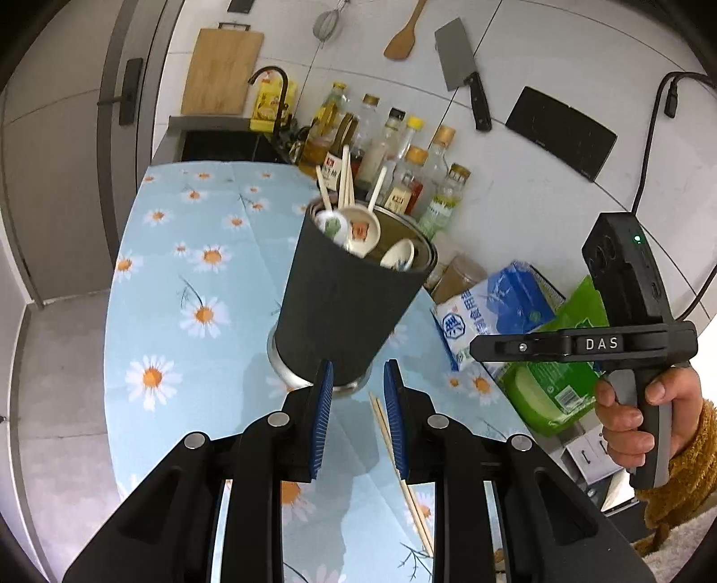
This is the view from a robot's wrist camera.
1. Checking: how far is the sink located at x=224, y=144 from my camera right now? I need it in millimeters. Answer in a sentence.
Along the camera's viewing axis, the sink located at x=224, y=144 is 843 millimeters out.
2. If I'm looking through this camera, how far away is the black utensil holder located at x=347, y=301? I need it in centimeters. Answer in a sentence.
From the lens, the black utensil holder located at x=347, y=301 is about 18.8 centimeters away.
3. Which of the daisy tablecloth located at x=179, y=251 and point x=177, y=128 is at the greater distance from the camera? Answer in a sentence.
Comparing point x=177, y=128 and the daisy tablecloth located at x=179, y=251, the more distant object is point x=177, y=128.
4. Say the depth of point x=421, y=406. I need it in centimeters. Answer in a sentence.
From where the picture was taken, point x=421, y=406 is about 8.8 centimeters away.
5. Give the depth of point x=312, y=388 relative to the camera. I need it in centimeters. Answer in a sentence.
Seen from the camera, point x=312, y=388 lies at a depth of 9.9 centimeters.
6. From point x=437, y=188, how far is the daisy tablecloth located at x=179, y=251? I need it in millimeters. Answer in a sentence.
The daisy tablecloth located at x=179, y=251 lies at a distance from point x=437, y=188 of about 420 millimeters.
